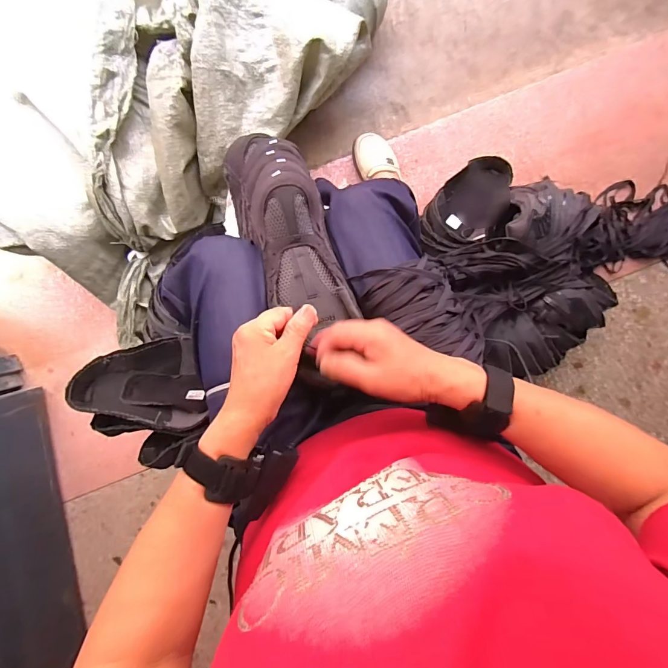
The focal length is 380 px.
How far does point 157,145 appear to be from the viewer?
677 mm

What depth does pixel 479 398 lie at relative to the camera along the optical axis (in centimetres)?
31.5

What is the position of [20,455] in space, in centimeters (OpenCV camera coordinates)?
(-63.5, 24.5, 76.9)

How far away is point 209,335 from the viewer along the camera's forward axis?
0.428 meters

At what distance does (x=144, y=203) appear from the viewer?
2.343 feet

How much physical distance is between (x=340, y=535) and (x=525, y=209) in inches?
25.75

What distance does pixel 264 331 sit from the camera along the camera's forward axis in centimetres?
32.7

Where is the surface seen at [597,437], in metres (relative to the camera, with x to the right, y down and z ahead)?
(0.205, 0.081, 0.295)

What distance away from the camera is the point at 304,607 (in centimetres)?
17.7

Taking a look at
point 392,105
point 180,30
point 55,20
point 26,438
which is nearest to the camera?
point 180,30

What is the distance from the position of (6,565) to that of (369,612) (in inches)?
34.66

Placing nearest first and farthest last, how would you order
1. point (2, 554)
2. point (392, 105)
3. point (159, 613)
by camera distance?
point (159, 613) < point (2, 554) < point (392, 105)

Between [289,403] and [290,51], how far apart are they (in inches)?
24.74

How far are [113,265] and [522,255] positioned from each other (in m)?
0.794

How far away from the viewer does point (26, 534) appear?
758 mm

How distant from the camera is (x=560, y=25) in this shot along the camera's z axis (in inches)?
35.60

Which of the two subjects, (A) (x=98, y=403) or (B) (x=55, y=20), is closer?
(A) (x=98, y=403)

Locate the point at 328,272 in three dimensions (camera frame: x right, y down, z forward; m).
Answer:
(-0.006, -0.067, 0.418)

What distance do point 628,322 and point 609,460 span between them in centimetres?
87.4

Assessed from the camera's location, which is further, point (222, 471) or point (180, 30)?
point (180, 30)

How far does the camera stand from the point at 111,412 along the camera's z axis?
1.698 ft

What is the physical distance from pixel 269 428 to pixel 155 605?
0.623ft

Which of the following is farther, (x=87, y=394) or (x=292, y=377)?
(x=87, y=394)
